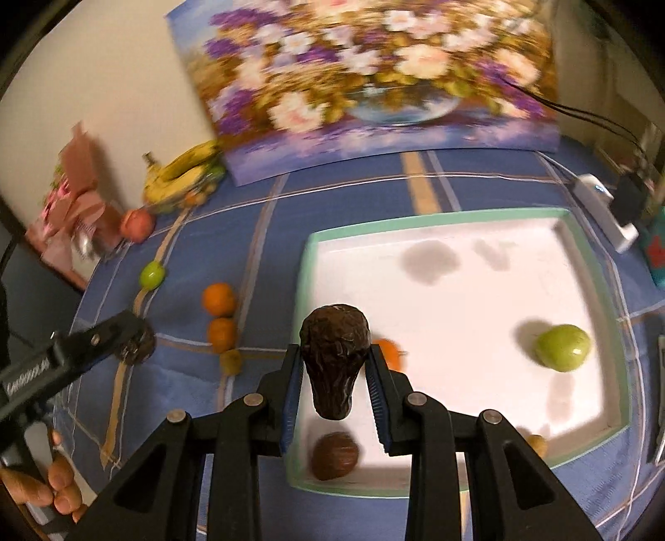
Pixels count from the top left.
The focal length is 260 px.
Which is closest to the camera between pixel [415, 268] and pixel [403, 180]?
pixel [415, 268]
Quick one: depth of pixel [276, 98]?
0.302m
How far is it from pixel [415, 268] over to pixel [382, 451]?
0.166m
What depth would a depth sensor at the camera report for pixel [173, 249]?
0.383m
